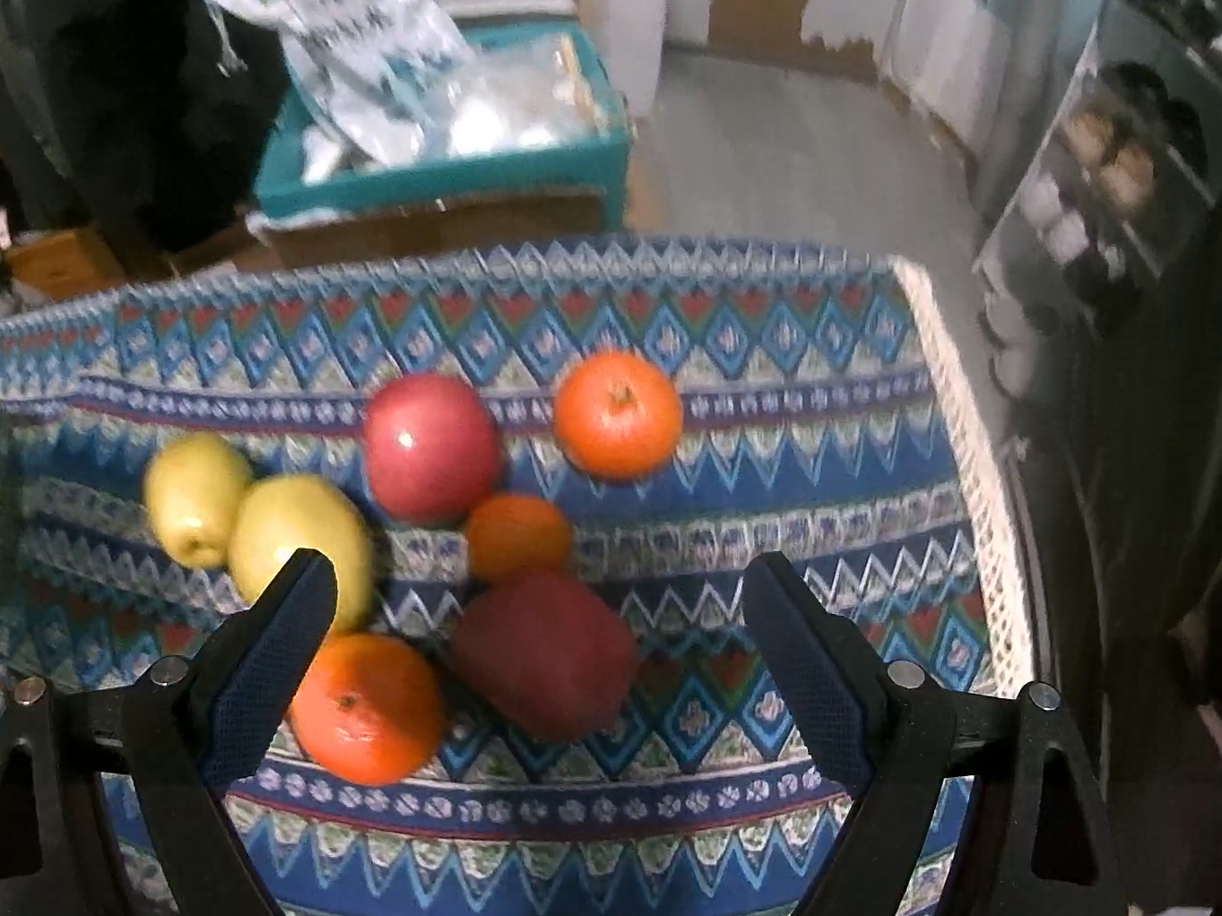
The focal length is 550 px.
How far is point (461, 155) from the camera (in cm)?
47.4
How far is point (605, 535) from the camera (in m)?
0.274
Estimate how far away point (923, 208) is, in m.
0.964
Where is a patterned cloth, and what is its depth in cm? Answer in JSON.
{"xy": [645, 856], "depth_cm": 18.1}
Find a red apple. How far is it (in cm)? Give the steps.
Position in the image: (431, 439)
Edge pixels: (427, 375), (438, 524)
Apparent span = sqrt((438 - 427)**2 + (524 - 375)**2) = 149 px
True span ~ 6.6 cm
Distance = focal length * true span / apparent span = 550 * 6.6 / 149 = 24.4 cm
